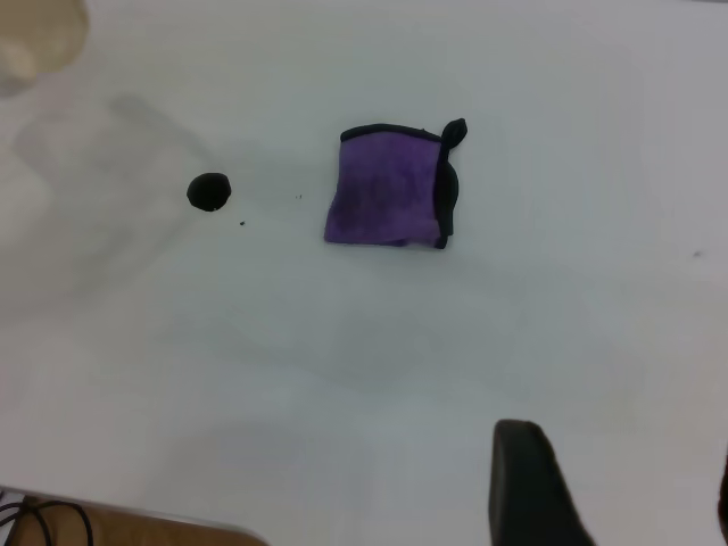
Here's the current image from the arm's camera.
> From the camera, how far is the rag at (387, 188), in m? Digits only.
0.585
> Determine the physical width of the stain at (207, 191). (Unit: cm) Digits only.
3.8
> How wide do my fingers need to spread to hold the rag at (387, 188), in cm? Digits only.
10.6
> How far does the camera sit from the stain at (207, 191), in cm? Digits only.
61.0
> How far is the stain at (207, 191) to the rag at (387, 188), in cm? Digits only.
15.9
